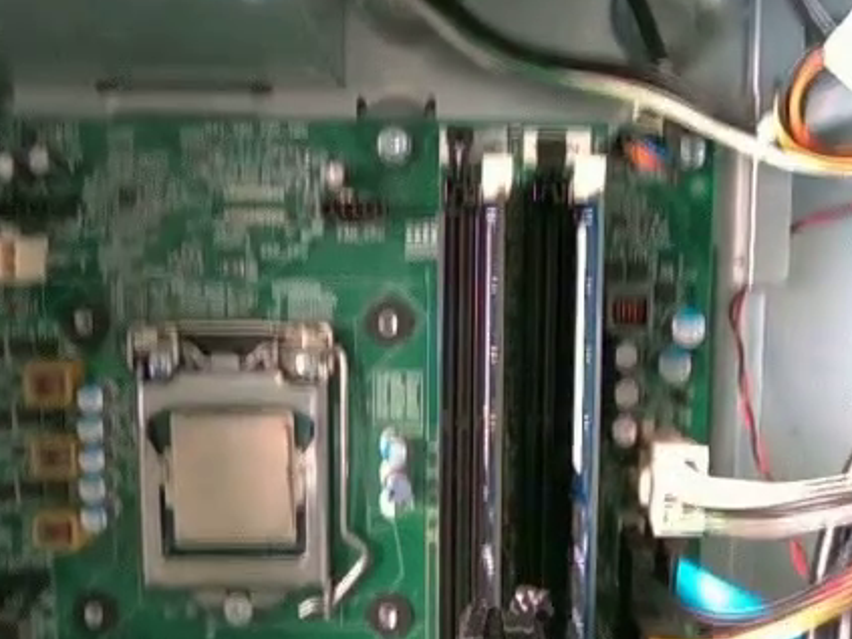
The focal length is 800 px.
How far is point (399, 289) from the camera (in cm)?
19.8
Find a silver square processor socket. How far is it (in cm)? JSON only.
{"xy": [234, 496], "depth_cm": 19.6}
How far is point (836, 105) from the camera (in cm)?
16.2
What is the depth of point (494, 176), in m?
0.18
